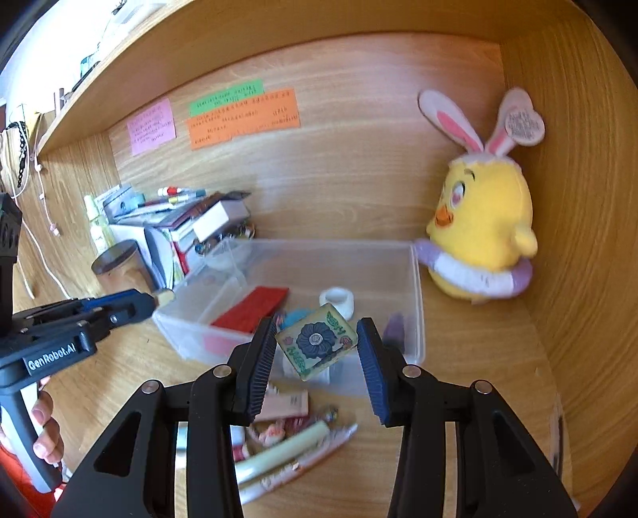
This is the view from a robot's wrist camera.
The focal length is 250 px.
Between the spot at 120,241 and the flower-printed tile near 317,343, the one more in the foreground is the flower-printed tile near 317,343.
The estimated depth of the spot at 407,277 from the camera is 283 millimeters.
The z-distance from the camera to the spot at 180,176 is 412 millimeters.
The spot at 514,320 lies at roughly 226 millimeters from the camera.
